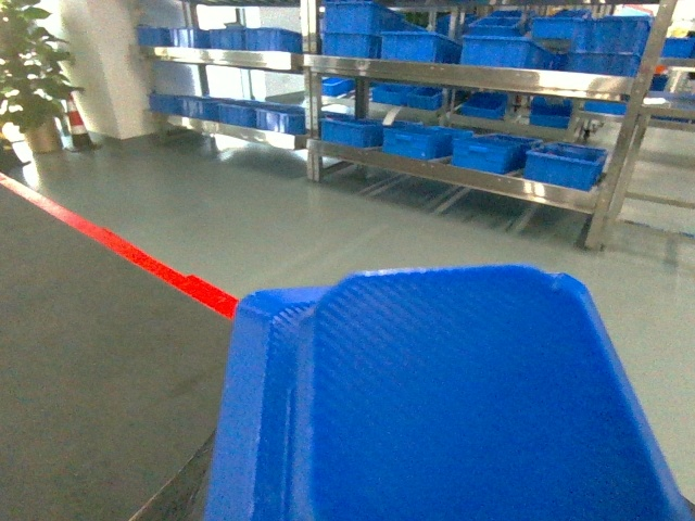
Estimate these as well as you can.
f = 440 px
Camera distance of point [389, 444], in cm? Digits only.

6.2

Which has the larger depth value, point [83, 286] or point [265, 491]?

point [83, 286]

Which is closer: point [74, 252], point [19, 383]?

point [19, 383]

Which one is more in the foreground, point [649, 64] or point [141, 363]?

point [141, 363]

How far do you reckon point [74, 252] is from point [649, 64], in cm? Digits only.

239.2

